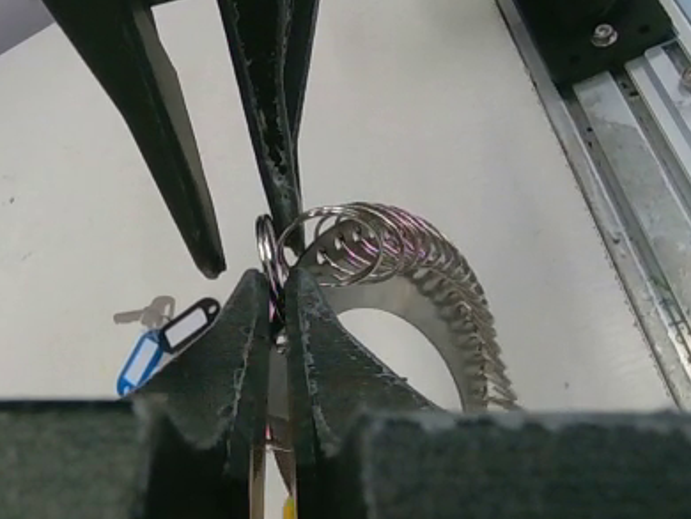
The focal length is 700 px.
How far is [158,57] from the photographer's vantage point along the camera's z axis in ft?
0.468

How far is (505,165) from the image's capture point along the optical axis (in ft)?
1.334

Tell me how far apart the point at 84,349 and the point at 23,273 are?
0.367 ft

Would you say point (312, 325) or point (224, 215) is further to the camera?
point (224, 215)

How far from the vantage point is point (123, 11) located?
0.125 metres

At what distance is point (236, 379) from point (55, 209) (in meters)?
0.534

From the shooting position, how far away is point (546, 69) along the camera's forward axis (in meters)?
0.422

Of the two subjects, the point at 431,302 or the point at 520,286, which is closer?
the point at 431,302

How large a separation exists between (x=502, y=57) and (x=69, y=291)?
0.354 m

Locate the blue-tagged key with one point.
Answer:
(146, 360)

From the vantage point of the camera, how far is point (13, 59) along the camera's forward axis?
27.66 inches

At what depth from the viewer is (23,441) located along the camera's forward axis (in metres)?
0.033

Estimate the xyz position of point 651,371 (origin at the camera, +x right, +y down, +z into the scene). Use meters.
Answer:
(0.139, 0.050, 0.334)

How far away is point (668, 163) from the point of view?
37.4 centimetres

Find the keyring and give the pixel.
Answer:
(426,303)

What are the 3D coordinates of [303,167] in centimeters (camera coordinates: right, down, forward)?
(-2.9, -6.3, 47.1)

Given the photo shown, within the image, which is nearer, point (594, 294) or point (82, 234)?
point (594, 294)

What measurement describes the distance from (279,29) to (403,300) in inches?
3.71

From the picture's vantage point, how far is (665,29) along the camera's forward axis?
396 millimetres
